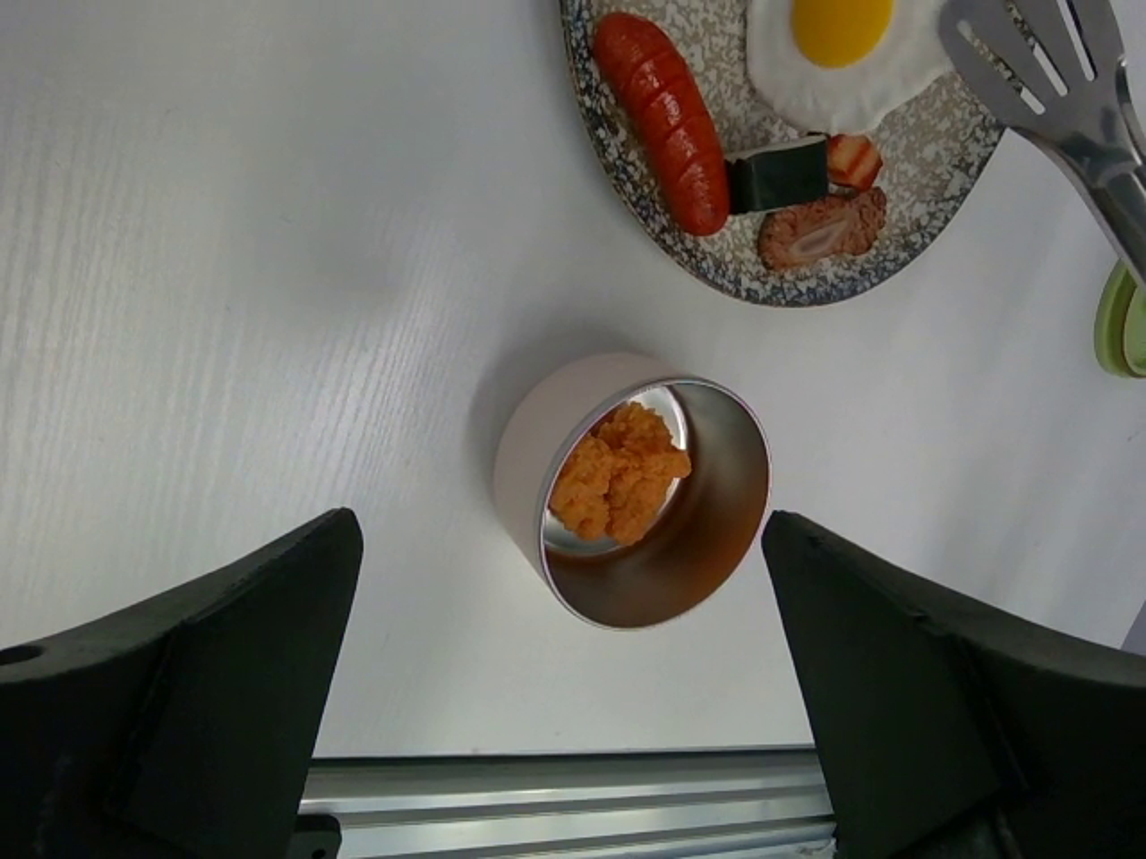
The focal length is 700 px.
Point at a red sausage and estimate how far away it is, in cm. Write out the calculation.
Pixel: (647, 72)
Edge pixels: (639, 133), (702, 102)
Size in the image = sqrt((702 - 639)^2 + (133 - 102)^2) = 70 px
Actual size: about 2.7 cm
Distance = focal length * actual size / size in the image = 700 * 2.7 / 70 = 27.0 cm
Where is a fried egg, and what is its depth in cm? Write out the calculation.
Pixel: (833, 63)
Edge pixels: (749, 67), (949, 67)
Size in the image = 949 - 749 = 200 px
Actual size: about 8.1 cm
Distance = focal length * actual size / size in the image = 700 * 8.1 / 200 = 28.4 cm
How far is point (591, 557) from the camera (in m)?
0.351
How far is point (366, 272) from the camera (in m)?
0.273
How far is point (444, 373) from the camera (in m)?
0.300
